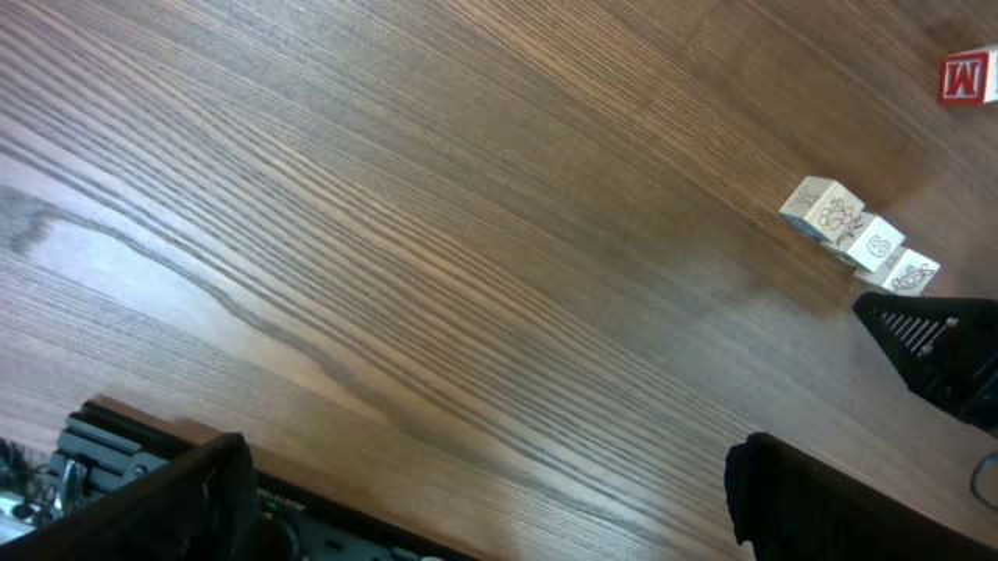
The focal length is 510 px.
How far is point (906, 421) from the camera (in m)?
0.416
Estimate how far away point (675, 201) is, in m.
0.344
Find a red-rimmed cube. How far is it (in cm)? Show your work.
Location: (969, 72)
Edge pixels: (968, 52), (968, 103)
Size in the image = 103 - 52 = 51 px
True size ~ 3.2 cm
Distance = focal length * true size / size in the image = 510 * 3.2 / 51 = 32.0 cm
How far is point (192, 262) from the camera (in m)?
0.332
